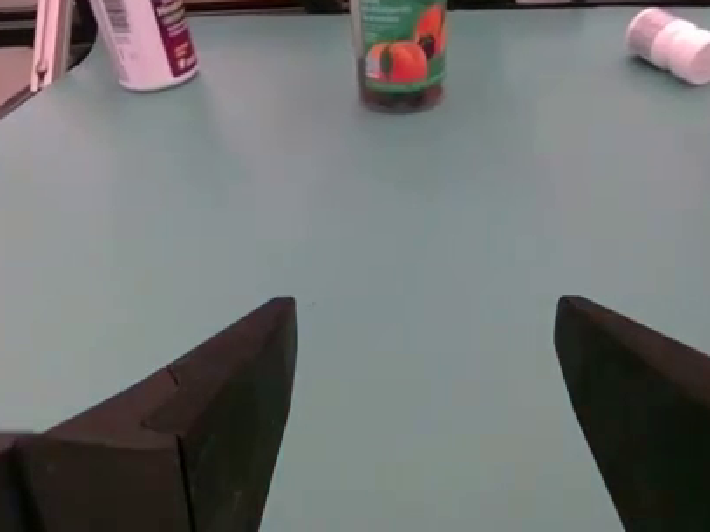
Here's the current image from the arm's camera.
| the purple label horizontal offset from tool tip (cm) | 16.0 to the left |
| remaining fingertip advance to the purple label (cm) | 35.2 |
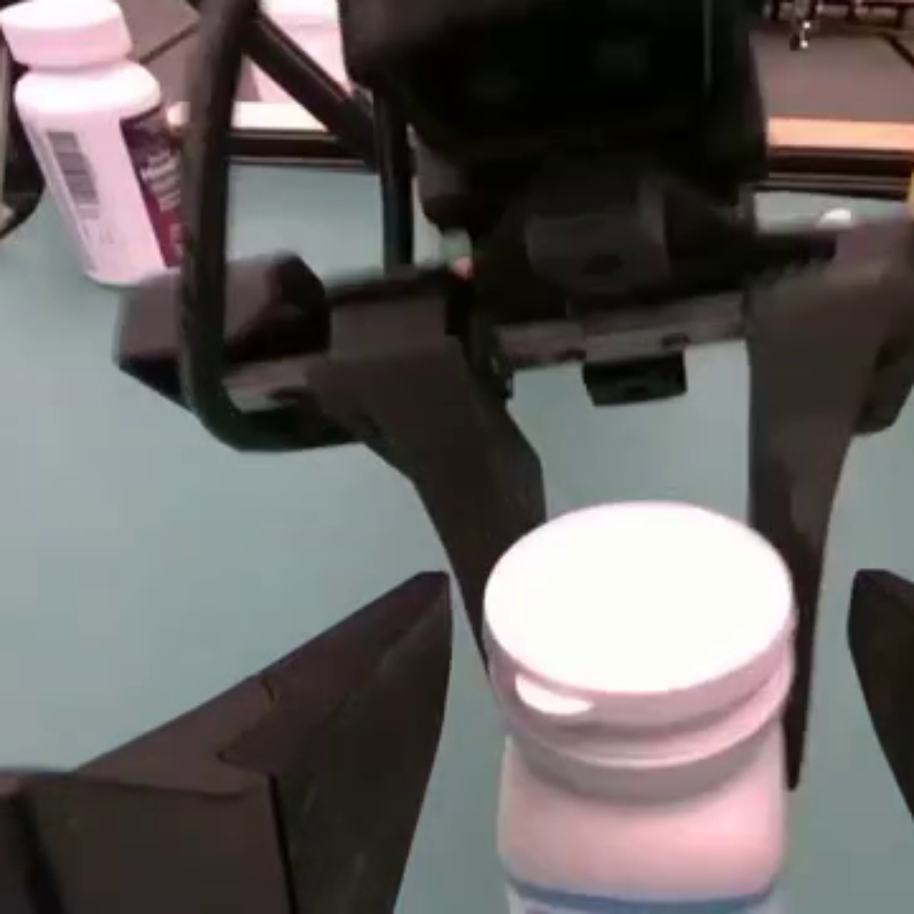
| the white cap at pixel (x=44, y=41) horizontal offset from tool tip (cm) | 24.9 to the left |
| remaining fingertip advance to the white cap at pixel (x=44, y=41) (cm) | 31.7 |
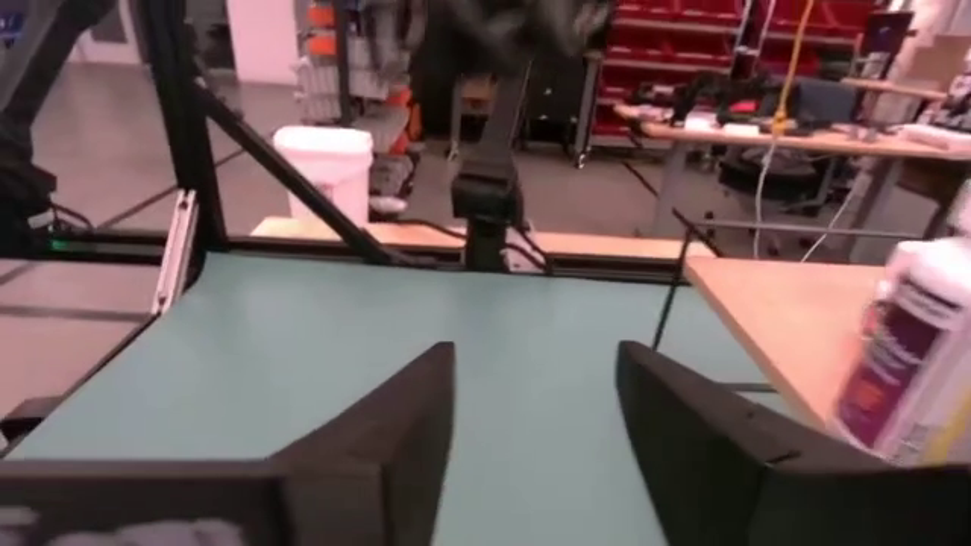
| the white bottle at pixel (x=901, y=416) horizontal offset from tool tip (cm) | 16.9 to the right |
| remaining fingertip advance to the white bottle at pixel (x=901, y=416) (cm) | 8.1 |
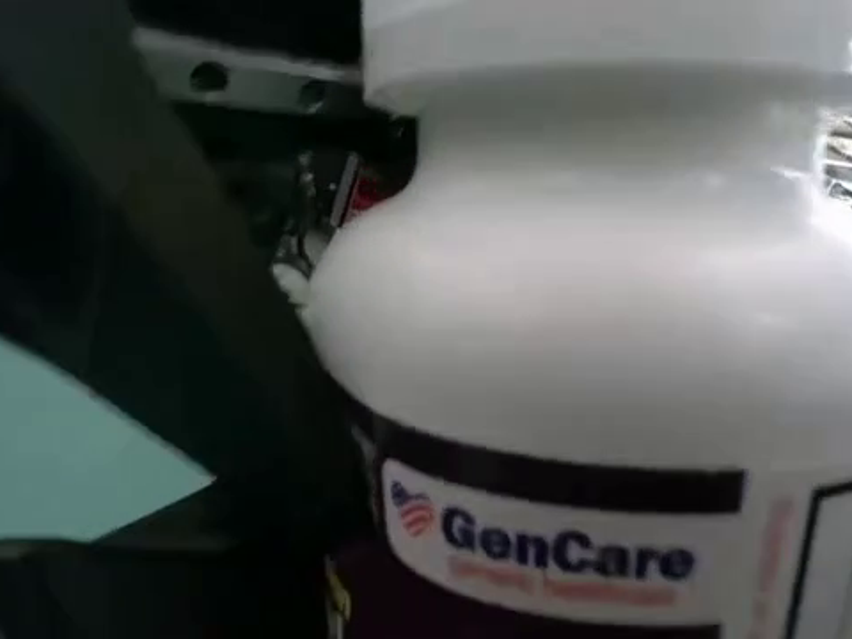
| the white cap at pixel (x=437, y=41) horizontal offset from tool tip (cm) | 1.5 to the left |
